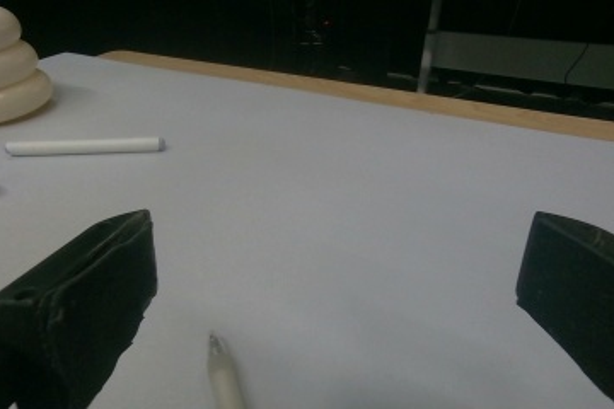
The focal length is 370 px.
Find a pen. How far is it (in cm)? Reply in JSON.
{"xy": [224, 377], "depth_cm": 16.2}
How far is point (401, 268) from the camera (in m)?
0.220
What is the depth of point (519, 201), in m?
0.264
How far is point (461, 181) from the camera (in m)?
0.287
